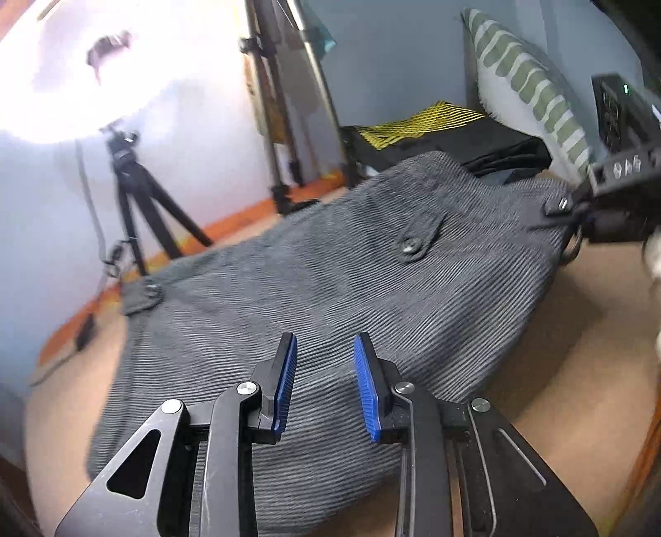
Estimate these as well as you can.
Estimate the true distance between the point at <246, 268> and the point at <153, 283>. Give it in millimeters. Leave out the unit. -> 109
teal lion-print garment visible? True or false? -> false
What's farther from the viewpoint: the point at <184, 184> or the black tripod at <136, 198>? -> point at <184, 184>
